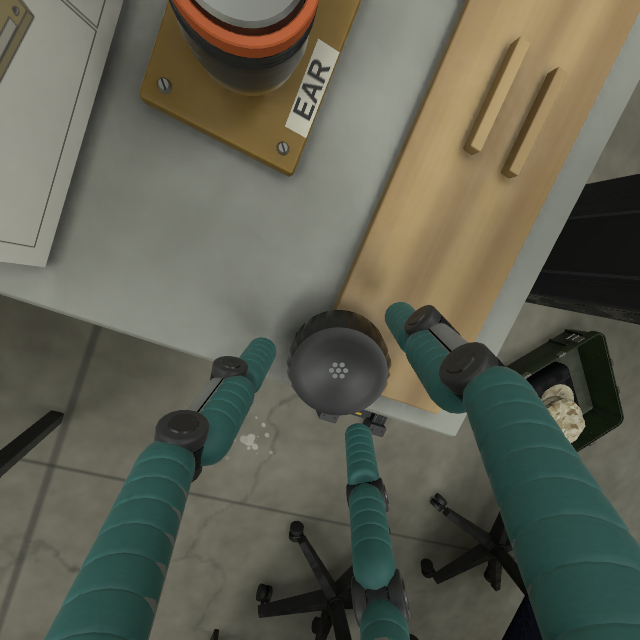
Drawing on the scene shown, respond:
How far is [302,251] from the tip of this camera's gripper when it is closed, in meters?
0.077

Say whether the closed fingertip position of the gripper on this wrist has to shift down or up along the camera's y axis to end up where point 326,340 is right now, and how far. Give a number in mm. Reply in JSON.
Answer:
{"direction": "up", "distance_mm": 20}

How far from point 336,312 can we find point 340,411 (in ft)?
0.188

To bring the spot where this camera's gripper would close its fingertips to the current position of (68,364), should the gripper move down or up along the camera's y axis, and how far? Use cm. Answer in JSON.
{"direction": "down", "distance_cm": 10.7}

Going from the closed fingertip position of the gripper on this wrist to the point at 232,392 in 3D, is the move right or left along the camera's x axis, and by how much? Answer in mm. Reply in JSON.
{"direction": "left", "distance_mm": 43}

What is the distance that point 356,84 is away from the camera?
0.170 meters

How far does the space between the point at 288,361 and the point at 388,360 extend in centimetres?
5.6

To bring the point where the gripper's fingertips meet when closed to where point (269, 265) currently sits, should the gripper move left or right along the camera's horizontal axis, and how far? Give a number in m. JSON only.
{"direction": "left", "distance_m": 0.040}

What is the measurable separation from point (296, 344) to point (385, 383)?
5.4cm

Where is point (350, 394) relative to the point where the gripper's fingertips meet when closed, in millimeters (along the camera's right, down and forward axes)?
(7, 11, 14)

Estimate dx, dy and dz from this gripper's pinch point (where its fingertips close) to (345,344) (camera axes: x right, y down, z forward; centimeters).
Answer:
(0.3, -1.8, 0.4)

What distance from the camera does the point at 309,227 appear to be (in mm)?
182

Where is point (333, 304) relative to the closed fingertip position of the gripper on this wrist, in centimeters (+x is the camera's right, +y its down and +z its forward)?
(-0.2, -4.1, 3.1)

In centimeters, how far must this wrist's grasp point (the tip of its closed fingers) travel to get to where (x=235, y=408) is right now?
6.7

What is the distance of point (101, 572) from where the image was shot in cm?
5.6

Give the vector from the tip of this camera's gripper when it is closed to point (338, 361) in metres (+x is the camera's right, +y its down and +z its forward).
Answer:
(0.000, -0.008, 0.010)

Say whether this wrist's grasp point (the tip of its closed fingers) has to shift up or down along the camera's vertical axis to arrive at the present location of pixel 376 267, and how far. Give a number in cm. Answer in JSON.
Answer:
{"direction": "up", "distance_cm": 6.2}

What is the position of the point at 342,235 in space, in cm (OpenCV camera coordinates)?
(1.3, -5.1, 18.7)

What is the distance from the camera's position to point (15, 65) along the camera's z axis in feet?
0.388

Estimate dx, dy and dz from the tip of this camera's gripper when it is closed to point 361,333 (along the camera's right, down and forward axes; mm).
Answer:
(11, -24, 1)
